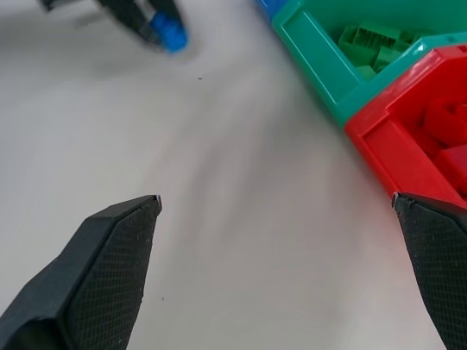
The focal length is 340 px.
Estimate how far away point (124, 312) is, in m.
0.074
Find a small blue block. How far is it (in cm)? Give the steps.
Location: (170, 30)
Edge pixels: (160, 36), (180, 24)
Apparent size = sqrt((180 - 160)^2 + (36 - 24)^2) = 23 px
Real size ≈ 1.9 cm
Distance = focal length * real size / apparent size = 340 * 1.9 / 23 = 28.1 cm
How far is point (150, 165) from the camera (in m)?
0.216
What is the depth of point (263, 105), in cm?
25.9
